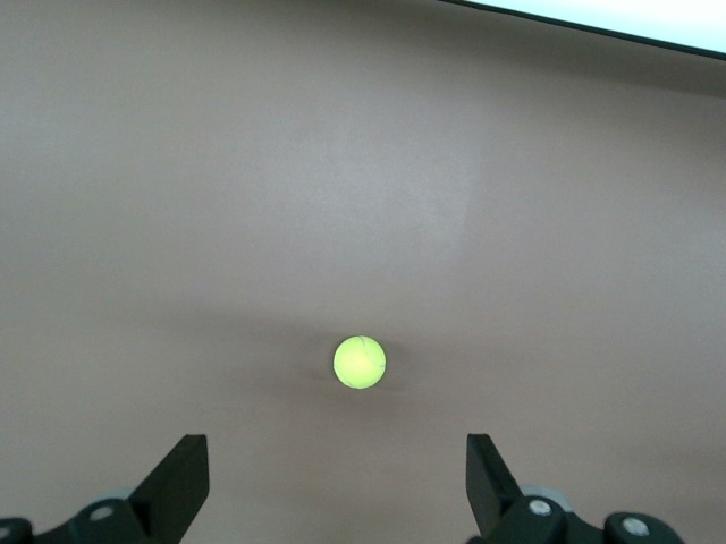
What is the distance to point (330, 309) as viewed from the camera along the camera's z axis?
58.6 centimetres

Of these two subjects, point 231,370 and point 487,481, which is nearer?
point 487,481

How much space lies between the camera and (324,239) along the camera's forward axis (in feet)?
1.898

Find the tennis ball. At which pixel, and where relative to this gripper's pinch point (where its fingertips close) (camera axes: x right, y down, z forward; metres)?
(360, 363), offset (0.002, 0.044, 0.377)

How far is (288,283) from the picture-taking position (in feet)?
1.908

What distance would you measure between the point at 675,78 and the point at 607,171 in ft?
0.488

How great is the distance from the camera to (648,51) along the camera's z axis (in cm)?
57.1

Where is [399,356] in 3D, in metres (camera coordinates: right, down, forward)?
(0.045, 0.107, 0.593)

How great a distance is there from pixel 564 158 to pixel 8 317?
0.764 metres

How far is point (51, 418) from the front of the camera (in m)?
0.586

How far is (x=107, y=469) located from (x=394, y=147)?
581 millimetres

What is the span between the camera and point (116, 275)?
1.883ft

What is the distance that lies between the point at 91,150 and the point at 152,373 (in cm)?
30.1

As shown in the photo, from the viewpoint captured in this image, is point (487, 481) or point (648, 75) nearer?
point (487, 481)

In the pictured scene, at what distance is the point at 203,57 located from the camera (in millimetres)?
555

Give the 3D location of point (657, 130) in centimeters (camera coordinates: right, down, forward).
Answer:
(38.7, -19.5, 58.0)

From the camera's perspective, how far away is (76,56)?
550mm
